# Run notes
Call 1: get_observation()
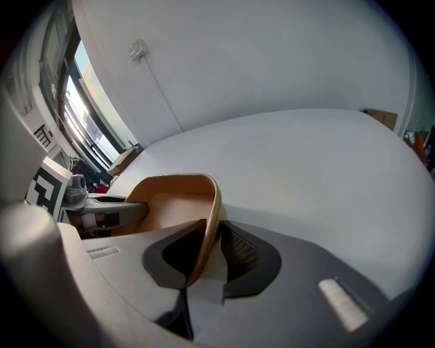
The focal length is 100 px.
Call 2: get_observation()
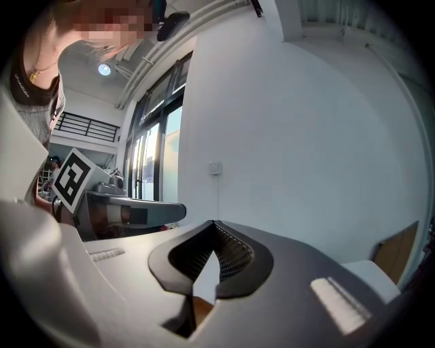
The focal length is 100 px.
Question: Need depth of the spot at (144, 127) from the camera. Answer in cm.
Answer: Around 209.9 cm

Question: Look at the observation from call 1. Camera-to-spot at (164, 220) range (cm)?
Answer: Around 14.1 cm

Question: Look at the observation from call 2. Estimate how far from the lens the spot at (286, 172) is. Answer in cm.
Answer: Around 45.9 cm

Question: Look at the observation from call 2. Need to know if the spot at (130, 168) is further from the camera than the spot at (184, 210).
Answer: Yep

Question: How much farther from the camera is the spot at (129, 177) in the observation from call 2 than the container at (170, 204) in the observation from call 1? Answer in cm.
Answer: 234.1 cm

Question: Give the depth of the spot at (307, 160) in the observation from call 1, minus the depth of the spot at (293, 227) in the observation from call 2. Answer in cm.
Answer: -25.9 cm

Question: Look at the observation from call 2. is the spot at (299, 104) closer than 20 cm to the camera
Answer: Nope

